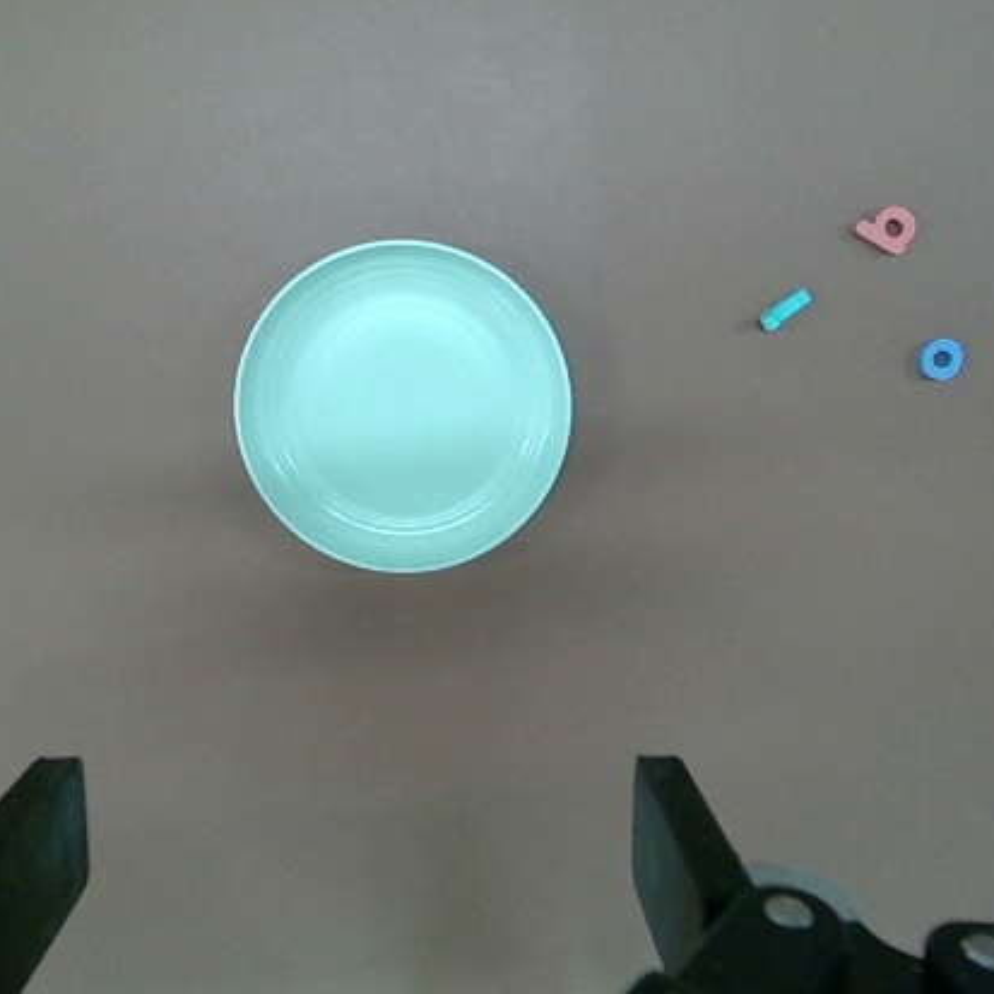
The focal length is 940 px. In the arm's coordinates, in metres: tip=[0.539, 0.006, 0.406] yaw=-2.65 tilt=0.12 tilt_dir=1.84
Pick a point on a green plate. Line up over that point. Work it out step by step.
Green plate: pixel (400, 405)
Spot straight below the gripper: (423, 390)
Gap right in the image: about -0.014 m
Gap up in the image: about -0.009 m
Image right, in the arm's axes = (cos(yaw), sin(yaw)) = (cos(-2.65), sin(-2.65)) = (-0.882, -0.472)
Image up, in the arm's axes = (-sin(yaw), cos(yaw)) = (0.472, -0.882)
Move = gap right * image right + gap up * image up = -0.014 * (-0.882, -0.472) + (-0.009) * (0.472, -0.882) = (0.008, 0.015) m
Goal = tip + move = (0.539, 0.006) + (0.008, 0.015) = (0.547, 0.021) m
Length of the move = sqrt(0.008^2 + 0.015^2) = 0.017 m
Lined up to begin with (within 0.02 m)? 0.017 < 0.02, so yes
